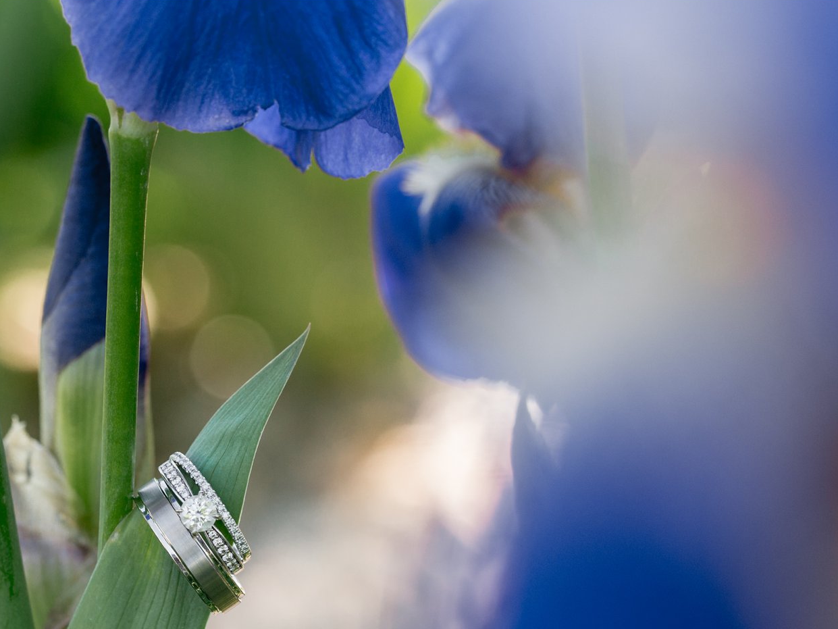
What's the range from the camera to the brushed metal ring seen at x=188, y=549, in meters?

Looks like 0.216 m.

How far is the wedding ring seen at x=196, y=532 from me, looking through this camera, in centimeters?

Approximately 21.5 cm.

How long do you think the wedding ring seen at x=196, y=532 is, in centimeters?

I'd say 2.1 cm.

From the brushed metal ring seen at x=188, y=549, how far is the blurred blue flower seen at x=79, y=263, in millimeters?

Around 53 mm.

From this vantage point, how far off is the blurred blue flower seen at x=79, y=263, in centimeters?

Roughly 24.3 cm.

